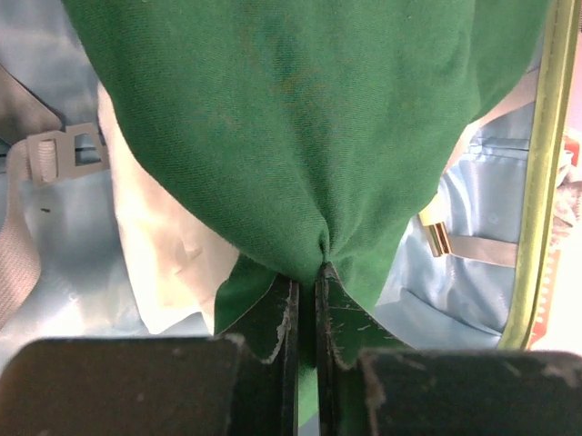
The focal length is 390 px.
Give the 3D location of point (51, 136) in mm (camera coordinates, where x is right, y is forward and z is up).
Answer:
(-104, 174, 35)

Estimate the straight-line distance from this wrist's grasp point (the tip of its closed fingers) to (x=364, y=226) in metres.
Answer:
0.03

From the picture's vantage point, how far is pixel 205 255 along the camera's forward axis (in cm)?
20.4

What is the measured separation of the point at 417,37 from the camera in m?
0.16

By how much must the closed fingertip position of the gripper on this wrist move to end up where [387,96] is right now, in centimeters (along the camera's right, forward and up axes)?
(3.2, 0.5, 6.8)

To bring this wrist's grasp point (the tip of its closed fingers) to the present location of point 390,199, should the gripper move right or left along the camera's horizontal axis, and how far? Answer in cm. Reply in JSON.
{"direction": "right", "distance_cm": 3.5}

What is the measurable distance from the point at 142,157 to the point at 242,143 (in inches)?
1.15

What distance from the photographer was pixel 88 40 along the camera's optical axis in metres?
0.11

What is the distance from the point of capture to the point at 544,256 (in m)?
0.34

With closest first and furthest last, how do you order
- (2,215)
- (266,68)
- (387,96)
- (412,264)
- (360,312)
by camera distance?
(360,312) < (266,68) < (387,96) < (2,215) < (412,264)

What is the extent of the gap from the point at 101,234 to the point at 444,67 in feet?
0.63

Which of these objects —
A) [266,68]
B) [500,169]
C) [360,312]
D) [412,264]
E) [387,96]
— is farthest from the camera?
[412,264]

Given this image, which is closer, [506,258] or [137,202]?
[137,202]

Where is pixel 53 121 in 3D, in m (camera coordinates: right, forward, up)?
(-0.108, 0.183, 0.044)

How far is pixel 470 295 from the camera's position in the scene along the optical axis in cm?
38.8

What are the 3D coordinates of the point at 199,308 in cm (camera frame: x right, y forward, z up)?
(-5.0, 22.0, -5.0)

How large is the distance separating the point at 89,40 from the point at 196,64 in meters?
0.03

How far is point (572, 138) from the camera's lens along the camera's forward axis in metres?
0.48

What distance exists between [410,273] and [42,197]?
1.065 feet

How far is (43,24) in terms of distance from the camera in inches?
6.56

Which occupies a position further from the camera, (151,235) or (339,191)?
(151,235)

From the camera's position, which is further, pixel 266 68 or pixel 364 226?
pixel 364 226

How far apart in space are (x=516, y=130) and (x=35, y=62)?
0.35m

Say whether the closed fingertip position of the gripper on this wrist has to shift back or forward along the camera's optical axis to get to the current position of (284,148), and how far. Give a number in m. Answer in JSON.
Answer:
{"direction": "back", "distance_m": 0.023}

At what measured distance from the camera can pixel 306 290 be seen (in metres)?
0.12

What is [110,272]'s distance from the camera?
0.20 m

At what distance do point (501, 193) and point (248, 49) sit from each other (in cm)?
31.2
